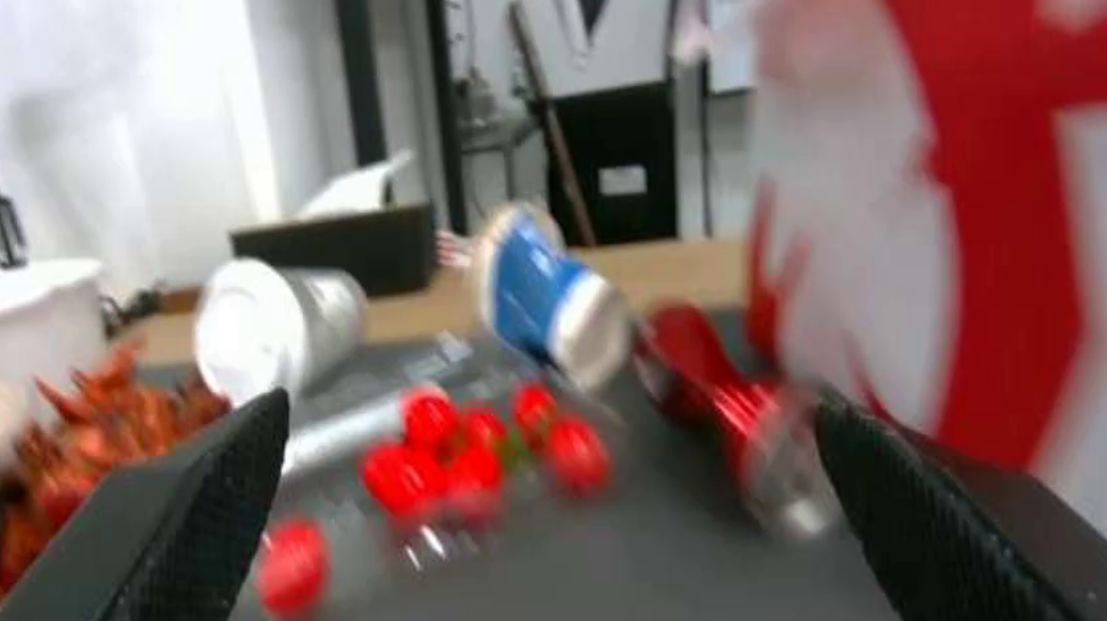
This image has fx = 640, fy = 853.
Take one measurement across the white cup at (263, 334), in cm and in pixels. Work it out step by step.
Actual span ≈ 13.0 cm
Opposite edges: (195, 326), (356, 347)
Span in pixels = √((356 - 195)² + (347 - 326)²) = 162 px
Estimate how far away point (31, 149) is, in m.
0.896
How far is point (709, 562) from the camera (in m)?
0.271
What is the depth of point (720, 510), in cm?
29.9
